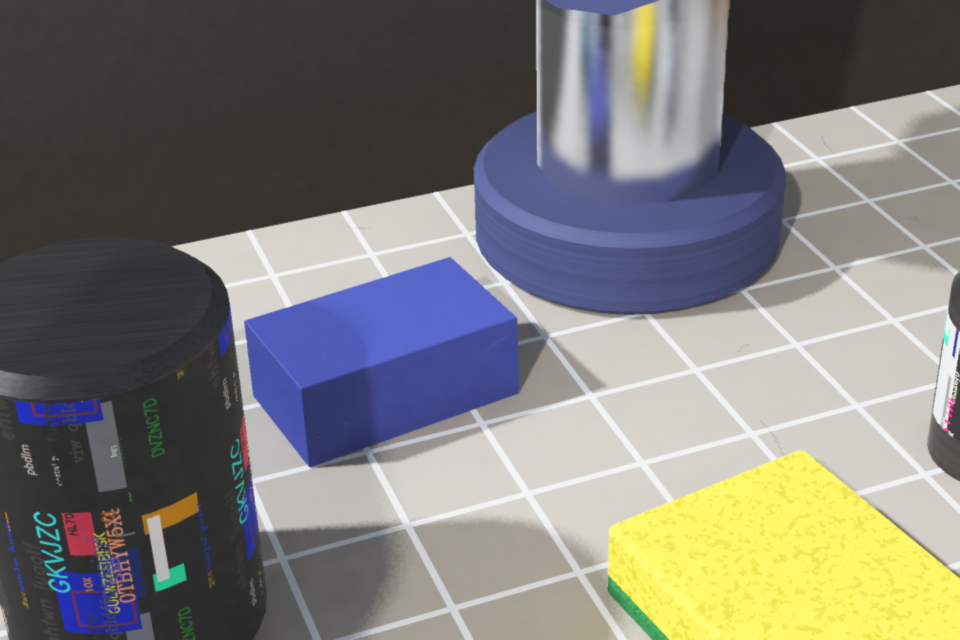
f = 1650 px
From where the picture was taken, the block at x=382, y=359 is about 0.534 m away.
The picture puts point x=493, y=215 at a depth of 0.619 m.
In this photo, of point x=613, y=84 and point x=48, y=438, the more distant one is point x=613, y=84.
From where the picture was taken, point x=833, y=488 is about 0.484 m away.
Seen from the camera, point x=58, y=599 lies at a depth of 0.429 m.
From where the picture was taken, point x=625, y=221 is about 0.599 m away.
